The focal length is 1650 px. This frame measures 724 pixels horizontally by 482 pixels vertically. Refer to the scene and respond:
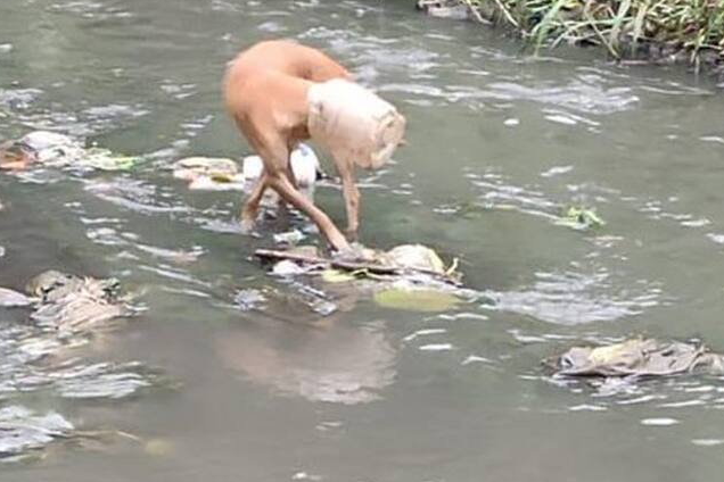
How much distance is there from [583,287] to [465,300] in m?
0.45

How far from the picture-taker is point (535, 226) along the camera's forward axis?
6.54 m

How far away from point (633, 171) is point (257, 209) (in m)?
1.83

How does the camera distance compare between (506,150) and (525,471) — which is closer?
(525,471)

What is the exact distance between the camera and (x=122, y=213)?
21.9ft

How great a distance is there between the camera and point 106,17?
35.6ft

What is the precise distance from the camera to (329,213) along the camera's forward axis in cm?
661

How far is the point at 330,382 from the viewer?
4931mm

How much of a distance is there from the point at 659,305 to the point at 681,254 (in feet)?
2.05

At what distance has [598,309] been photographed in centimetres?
558

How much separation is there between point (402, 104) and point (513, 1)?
229 centimetres

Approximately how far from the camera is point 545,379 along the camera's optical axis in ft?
16.2

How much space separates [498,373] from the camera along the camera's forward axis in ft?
16.4

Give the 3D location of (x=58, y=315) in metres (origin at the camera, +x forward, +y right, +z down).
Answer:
(5.42, -0.99, 0.24)

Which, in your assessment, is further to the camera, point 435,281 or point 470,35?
point 470,35

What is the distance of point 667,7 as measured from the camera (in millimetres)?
10029

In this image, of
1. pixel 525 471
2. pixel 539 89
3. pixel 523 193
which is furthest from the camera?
pixel 539 89

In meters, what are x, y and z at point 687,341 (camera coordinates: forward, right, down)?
(5.25, 1.03, 0.32)

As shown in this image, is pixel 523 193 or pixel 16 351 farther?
pixel 523 193

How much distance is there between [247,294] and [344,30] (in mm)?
5008

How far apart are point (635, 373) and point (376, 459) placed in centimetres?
98

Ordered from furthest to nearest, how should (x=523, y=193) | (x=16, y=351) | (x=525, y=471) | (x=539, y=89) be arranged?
(x=539, y=89), (x=523, y=193), (x=16, y=351), (x=525, y=471)

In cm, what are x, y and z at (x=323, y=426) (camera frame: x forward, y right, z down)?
(455, -10, 51)
